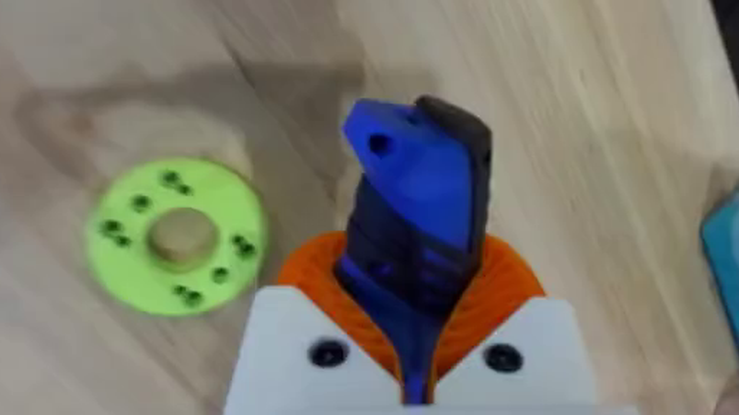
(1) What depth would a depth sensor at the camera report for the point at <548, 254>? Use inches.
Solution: 15.0 inches
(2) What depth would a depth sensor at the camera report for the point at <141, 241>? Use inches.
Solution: 11.0 inches
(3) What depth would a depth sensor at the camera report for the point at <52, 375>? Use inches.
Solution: 11.9 inches
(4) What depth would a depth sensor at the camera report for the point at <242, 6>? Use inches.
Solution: 11.3 inches
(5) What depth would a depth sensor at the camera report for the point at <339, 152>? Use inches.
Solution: 12.5 inches
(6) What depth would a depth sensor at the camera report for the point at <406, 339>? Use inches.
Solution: 6.5 inches
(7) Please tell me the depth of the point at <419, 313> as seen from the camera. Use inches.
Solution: 6.5 inches
